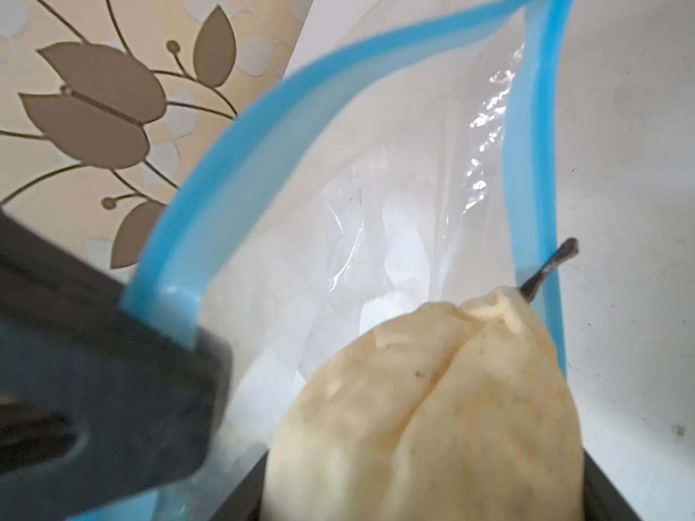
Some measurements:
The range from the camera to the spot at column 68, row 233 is 62.5 centimetres.
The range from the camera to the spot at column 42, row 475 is 5.8 centimetres.
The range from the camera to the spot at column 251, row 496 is 8.0 centimetres.
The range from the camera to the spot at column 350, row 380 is 8.1 centimetres.
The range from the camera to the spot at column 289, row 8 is 67.3 centimetres.
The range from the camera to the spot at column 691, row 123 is 15.5 centimetres.
